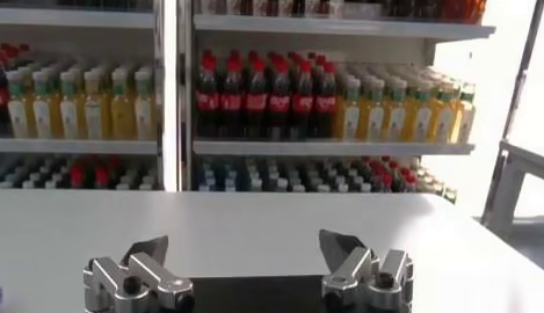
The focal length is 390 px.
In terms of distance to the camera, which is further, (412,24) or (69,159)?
(69,159)

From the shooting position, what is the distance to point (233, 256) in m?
0.459

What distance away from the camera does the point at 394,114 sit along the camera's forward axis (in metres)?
1.185

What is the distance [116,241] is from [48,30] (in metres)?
1.141

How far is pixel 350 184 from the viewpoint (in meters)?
1.286

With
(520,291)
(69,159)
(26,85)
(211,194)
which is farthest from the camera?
(69,159)

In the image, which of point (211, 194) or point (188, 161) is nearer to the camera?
point (211, 194)

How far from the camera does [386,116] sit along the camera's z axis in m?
1.190

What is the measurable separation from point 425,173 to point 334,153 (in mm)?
413

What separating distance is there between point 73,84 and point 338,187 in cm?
85.1

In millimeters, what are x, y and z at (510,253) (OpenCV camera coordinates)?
(306, 125, 521)

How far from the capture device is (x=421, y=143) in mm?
1217

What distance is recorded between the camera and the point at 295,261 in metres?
0.460

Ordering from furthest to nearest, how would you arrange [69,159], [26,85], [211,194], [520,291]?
[69,159]
[26,85]
[211,194]
[520,291]

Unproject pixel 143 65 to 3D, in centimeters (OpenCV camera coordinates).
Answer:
(-41.9, -29.6, 121.8)

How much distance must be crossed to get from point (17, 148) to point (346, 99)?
3.165 feet

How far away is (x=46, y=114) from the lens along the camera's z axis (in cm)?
104.3

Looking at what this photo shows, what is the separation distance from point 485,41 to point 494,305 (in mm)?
1117

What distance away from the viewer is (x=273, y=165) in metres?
1.332

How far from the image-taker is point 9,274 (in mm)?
388

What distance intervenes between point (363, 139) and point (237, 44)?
561mm

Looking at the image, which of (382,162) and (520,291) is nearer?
(520,291)

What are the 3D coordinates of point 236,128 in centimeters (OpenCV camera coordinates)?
(-11.0, -8.4, 114.8)
